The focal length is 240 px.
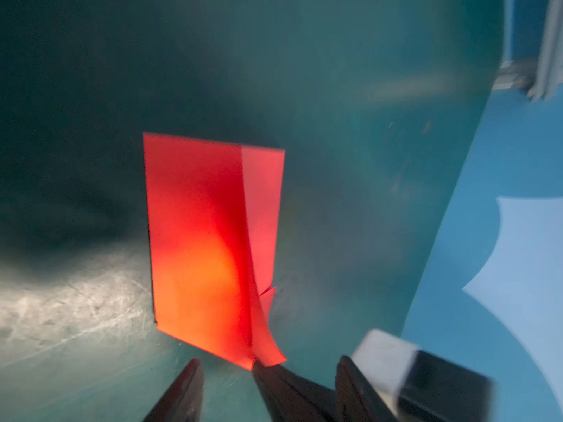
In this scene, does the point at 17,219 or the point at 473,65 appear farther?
the point at 473,65

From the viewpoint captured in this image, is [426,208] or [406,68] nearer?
[406,68]

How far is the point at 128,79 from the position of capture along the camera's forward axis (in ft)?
0.348

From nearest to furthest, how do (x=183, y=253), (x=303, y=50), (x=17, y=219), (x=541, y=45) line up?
(x=17, y=219), (x=183, y=253), (x=303, y=50), (x=541, y=45)

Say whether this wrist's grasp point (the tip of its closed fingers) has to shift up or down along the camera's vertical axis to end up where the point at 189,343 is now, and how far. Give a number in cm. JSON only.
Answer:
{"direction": "down", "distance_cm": 3.1}

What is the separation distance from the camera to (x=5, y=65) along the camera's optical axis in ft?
0.266

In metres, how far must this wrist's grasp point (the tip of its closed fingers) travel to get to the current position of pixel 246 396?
0.187

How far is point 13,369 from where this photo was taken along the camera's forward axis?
103 millimetres

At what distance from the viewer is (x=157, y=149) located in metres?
0.116

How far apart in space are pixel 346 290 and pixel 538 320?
0.439m

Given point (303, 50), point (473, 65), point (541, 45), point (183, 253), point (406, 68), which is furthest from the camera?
point (541, 45)

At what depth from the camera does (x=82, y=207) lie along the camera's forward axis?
4.16 inches

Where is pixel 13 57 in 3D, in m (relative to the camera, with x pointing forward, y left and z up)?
(0.082, 0.097, 0.052)

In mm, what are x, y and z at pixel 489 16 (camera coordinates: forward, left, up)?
(419, -347, 304)

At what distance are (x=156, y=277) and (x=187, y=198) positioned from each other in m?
0.053

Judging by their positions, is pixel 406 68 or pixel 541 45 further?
pixel 541 45

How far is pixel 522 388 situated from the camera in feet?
1.548

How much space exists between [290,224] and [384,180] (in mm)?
167

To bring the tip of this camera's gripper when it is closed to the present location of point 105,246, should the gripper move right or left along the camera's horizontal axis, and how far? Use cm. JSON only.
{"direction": "left", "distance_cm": 8.5}

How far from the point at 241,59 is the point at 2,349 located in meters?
0.178

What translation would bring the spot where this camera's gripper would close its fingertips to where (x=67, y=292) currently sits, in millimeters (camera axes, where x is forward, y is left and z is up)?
(17, 100, 16)

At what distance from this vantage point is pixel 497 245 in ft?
1.693

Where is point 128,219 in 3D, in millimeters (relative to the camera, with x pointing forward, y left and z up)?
(120, 80, -4)

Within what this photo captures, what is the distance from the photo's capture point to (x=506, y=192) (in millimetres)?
521

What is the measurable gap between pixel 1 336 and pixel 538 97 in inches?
32.46

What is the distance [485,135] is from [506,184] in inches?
4.37

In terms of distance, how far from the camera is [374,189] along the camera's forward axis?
0.297 m
